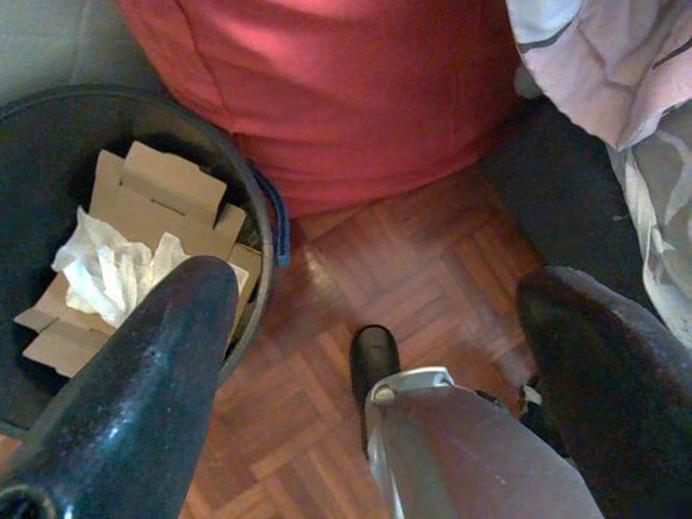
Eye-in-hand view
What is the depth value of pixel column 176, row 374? about 6.7 centimetres
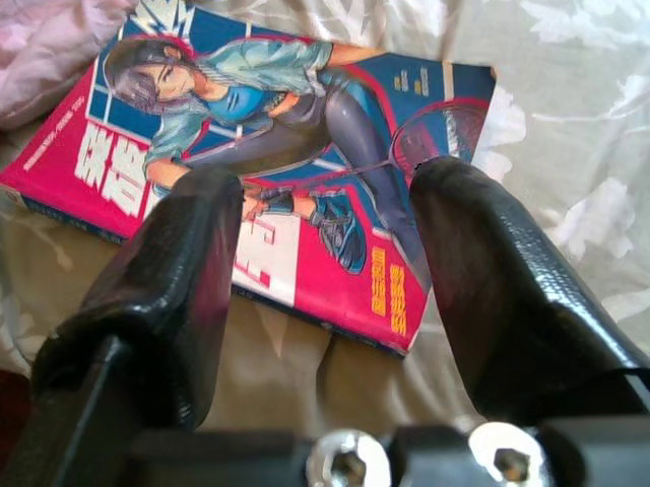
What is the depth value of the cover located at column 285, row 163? about 19.5 centimetres
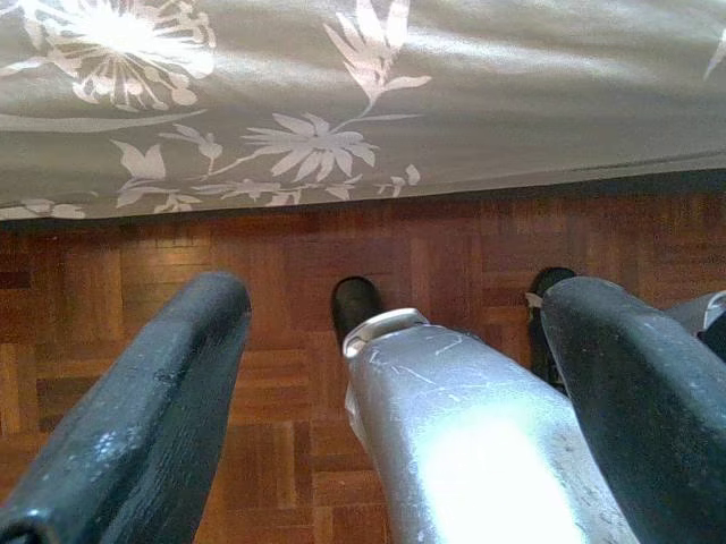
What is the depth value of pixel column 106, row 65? about 23.4 centimetres
